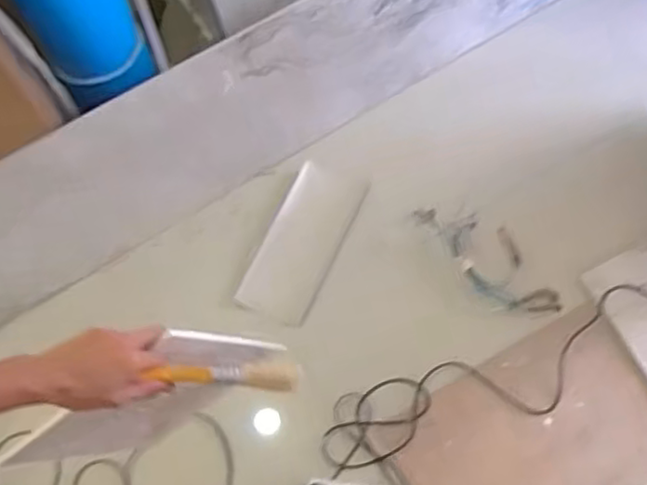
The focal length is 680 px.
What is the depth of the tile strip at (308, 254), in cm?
159.1
